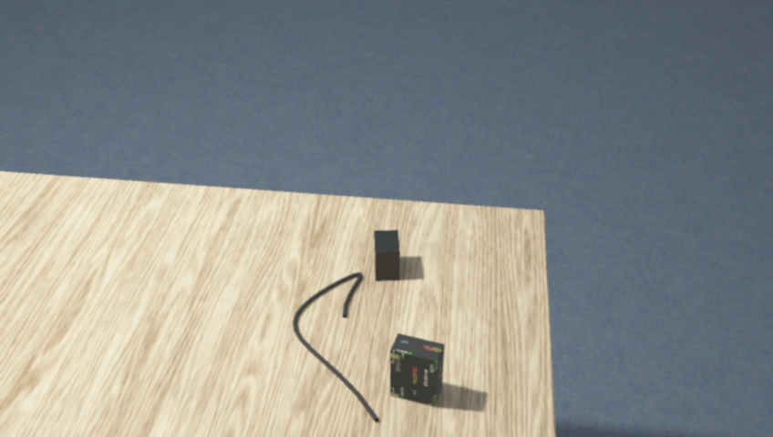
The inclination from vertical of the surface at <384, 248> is 88 deg.
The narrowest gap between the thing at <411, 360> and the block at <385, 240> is 7.2 in.
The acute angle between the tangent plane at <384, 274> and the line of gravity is 0 deg.
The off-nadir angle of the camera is 53 deg.
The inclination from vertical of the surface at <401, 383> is 0 deg.
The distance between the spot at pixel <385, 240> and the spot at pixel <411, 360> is 9.7 in.
